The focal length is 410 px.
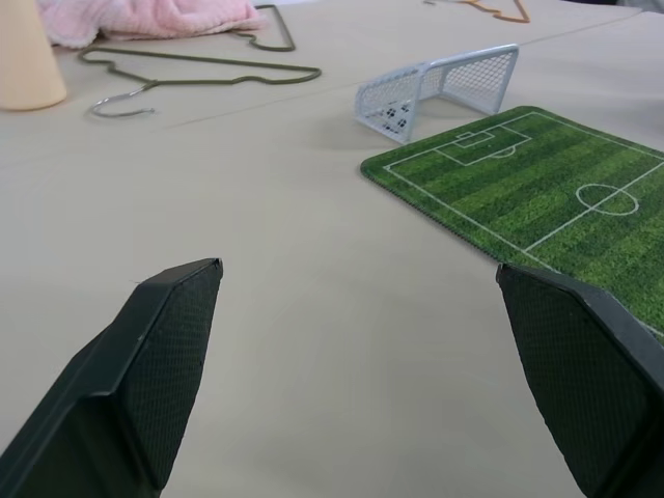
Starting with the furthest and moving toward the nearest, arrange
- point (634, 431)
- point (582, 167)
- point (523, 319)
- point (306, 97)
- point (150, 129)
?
point (306, 97) → point (150, 129) → point (582, 167) → point (523, 319) → point (634, 431)

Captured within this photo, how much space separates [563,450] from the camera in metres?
0.074

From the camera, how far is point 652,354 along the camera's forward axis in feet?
0.199

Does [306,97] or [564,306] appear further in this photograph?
[306,97]

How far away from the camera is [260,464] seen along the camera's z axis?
123mm

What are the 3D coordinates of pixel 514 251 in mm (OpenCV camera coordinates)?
(93, 0, 209)

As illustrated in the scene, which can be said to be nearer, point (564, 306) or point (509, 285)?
point (564, 306)

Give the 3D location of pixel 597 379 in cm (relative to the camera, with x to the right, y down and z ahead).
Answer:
(4.3, 2.1, 6.6)

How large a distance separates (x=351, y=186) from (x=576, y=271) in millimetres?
135

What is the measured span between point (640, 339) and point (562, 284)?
0.018m

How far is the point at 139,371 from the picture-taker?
0.199 ft

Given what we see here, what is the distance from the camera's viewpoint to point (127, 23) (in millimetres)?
480

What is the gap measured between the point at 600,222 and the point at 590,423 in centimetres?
19.9

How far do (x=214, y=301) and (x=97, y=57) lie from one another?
19.65 inches

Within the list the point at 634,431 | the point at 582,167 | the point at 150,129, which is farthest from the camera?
the point at 150,129

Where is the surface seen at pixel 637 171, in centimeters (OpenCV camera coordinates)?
(20.8, -5.4, 27.4)

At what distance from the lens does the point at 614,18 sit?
2.242 ft

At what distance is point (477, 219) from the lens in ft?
0.755

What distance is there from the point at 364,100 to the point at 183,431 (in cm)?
30.0

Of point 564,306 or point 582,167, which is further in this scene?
point 582,167

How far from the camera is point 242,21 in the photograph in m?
0.573

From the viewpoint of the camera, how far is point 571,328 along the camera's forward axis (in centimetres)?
7.3

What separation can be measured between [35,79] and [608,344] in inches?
17.10
